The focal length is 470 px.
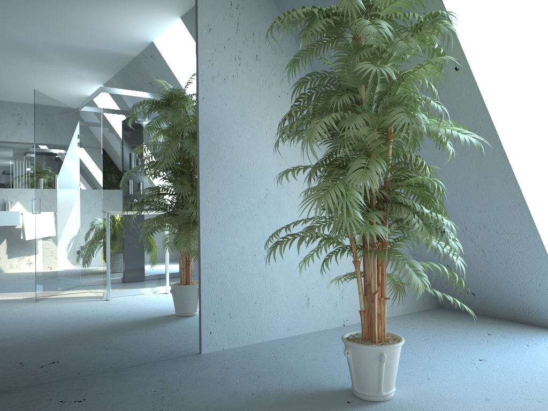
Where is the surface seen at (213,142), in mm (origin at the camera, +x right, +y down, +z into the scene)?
(-372, -389, 2908)

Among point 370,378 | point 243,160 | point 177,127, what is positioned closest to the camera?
point 370,378

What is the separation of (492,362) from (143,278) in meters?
1.99

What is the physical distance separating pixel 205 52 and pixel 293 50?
26.7 inches

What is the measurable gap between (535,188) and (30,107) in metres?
2.86

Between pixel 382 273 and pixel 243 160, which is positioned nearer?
pixel 382 273

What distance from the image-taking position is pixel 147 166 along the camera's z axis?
2.69 m

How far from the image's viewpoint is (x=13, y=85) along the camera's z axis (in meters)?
2.32

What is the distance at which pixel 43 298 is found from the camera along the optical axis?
2.38 m

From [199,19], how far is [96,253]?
1506mm

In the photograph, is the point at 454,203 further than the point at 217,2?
Yes

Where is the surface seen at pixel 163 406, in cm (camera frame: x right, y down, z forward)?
(-48, 88, 208)

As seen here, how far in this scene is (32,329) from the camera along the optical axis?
2352 mm

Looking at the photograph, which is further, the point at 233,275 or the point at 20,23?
the point at 233,275

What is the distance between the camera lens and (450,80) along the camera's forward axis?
2.64m

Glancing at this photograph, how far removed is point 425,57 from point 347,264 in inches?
61.1

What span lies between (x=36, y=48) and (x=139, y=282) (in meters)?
1.32

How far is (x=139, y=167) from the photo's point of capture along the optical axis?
267 cm

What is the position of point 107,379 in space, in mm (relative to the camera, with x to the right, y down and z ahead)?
(-851, 890, 2424)

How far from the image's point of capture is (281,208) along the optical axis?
3182mm

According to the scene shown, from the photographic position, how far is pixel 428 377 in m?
2.40

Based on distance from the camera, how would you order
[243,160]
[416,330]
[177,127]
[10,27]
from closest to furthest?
[10,27]
[177,127]
[243,160]
[416,330]

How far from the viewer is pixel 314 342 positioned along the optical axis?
3.05m
